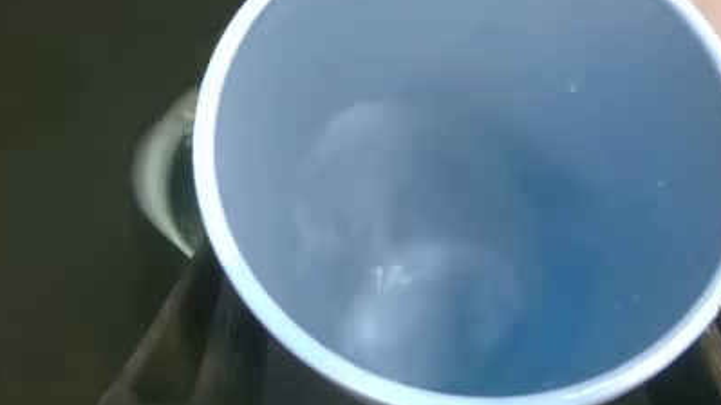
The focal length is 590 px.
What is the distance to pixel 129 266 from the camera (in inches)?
11.43

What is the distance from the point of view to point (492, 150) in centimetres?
13.1

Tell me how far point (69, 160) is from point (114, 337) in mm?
85

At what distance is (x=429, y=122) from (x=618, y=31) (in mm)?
44

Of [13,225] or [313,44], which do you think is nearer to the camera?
[313,44]

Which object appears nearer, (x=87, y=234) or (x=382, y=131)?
(x=382, y=131)

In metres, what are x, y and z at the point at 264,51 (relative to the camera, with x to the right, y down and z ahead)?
(-0.014, -0.023, 0.094)

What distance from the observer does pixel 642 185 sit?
102mm

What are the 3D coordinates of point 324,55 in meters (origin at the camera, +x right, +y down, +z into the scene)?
(-0.006, -0.026, 0.108)

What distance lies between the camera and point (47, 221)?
0.905 feet

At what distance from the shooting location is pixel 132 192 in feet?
0.954

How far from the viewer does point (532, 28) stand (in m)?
0.108

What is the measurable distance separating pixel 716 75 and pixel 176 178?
16.7cm

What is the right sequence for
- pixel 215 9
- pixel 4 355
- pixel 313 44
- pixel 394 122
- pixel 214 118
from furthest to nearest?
pixel 215 9 > pixel 4 355 > pixel 394 122 > pixel 313 44 > pixel 214 118

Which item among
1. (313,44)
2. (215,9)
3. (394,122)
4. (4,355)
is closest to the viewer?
(313,44)

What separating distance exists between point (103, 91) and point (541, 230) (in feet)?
0.751

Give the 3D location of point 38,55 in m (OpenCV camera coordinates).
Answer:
(-0.140, -0.064, 0.274)

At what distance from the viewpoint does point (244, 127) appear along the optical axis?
9.3 cm

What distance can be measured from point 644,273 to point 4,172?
267mm

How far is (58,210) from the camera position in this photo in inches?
10.93

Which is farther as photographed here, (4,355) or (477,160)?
(4,355)

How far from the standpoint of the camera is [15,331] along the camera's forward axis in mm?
270

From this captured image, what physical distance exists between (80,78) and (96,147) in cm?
3.1
